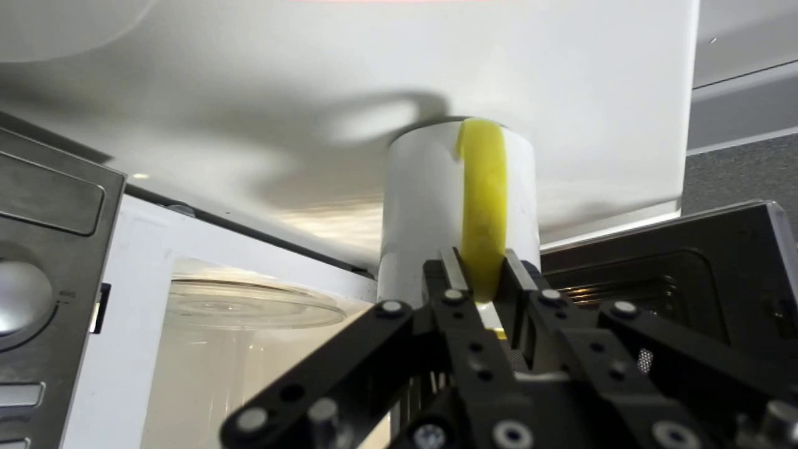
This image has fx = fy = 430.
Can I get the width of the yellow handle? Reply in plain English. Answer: I'd say 1.6 centimeters.
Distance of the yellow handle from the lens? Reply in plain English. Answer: Roughly 16.5 centimeters.
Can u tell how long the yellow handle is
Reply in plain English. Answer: It measures roughly 7.2 centimeters.
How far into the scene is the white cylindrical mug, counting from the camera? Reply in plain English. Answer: 18.4 centimeters or so.
